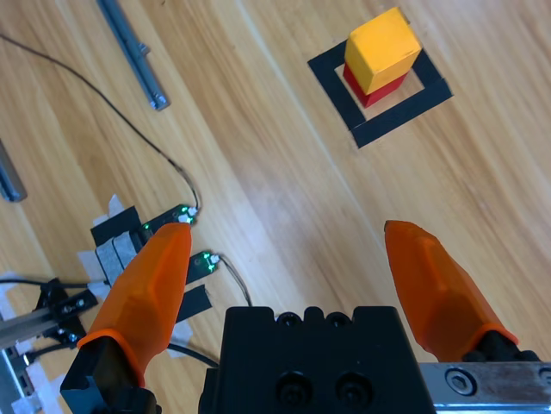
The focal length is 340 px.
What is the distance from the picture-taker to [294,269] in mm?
332

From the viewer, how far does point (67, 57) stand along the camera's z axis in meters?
0.364

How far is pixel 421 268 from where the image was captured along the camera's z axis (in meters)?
0.113

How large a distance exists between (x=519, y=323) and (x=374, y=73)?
0.262 meters

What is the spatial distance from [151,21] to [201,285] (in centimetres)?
28.3

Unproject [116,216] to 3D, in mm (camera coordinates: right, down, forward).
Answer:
(-167, 3, 353)

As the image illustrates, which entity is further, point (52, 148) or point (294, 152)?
point (52, 148)

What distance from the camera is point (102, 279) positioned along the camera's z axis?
35.0 cm

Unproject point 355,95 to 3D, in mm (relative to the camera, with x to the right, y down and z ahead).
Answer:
(79, -116, 329)

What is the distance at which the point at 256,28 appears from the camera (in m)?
0.343

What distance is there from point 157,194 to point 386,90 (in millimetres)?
246

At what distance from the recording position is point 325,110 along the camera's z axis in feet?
1.094

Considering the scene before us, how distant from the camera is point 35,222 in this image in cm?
36.3

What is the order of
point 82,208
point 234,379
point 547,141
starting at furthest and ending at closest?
point 82,208
point 547,141
point 234,379

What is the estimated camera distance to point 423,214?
321 mm

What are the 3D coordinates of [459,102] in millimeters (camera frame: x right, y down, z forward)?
(176, -107, 320)

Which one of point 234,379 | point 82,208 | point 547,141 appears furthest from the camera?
point 82,208

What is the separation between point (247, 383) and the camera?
0.066m

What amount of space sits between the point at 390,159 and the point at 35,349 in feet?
1.370

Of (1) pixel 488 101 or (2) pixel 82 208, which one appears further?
(2) pixel 82 208

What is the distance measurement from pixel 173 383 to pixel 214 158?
23.3cm

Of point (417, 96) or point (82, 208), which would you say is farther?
point (82, 208)

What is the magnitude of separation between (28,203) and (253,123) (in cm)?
26.1
